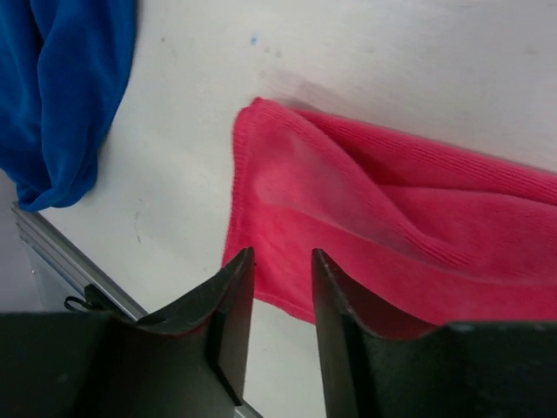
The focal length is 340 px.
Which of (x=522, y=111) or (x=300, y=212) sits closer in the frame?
(x=522, y=111)

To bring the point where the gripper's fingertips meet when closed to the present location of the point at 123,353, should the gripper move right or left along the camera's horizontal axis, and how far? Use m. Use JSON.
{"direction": "left", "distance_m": 0.016}

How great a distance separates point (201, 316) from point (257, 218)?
15.1 centimetres

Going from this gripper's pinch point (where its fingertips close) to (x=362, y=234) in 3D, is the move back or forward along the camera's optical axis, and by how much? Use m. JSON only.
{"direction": "forward", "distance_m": 0.019}

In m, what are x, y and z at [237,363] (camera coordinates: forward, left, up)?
(0.094, 0.013, -0.041)

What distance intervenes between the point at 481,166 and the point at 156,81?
221mm

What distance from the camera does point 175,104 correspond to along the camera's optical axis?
248mm

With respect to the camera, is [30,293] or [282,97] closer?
[282,97]

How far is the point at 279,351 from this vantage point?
0.993ft

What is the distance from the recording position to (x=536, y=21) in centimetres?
12.5

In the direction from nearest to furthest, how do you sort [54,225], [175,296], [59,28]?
[59,28] < [175,296] < [54,225]

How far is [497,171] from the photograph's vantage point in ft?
0.48

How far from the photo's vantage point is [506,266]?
0.474 ft

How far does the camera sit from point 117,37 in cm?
24.5

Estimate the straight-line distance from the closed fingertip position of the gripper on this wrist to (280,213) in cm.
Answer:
6.7

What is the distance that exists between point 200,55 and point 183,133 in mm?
61

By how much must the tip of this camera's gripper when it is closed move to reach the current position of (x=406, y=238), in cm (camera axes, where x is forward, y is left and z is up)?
(0.0, -5.4, 0.8)

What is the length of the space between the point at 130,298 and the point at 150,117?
0.27 m

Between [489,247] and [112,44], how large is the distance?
27.6 centimetres

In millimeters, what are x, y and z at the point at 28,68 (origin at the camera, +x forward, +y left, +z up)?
(263, 200, 114)

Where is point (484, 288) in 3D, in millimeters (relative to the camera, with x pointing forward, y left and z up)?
(169, -99, -37)

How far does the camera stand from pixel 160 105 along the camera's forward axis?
257mm

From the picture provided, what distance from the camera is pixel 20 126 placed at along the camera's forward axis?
31.2cm

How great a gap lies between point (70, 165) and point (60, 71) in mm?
86

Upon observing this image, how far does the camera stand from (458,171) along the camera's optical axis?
0.509 feet

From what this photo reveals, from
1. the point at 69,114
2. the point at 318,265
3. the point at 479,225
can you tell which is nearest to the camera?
the point at 318,265

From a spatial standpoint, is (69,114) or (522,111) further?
(69,114)
